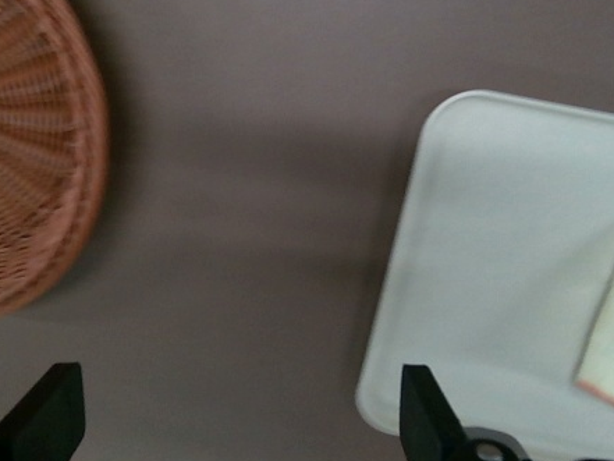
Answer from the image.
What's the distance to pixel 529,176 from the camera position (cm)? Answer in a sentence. The distance between the lens and pixel 529,176 is 36.4 centimeters.
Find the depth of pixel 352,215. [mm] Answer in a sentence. From where the picture was taken, pixel 352,215 is about 384 millimeters away.
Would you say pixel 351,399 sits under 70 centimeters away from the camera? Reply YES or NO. YES.
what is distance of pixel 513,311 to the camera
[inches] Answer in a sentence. In this image, the depth of pixel 513,311 is roughly 15.7 inches.
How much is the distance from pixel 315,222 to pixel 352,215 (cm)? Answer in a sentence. Measured in 3D, the distance from pixel 315,222 to pixel 352,215 is 2.7 centimeters.
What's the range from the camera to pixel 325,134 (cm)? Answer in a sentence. Pixel 325,134 lies at roughly 36.6 centimeters from the camera.
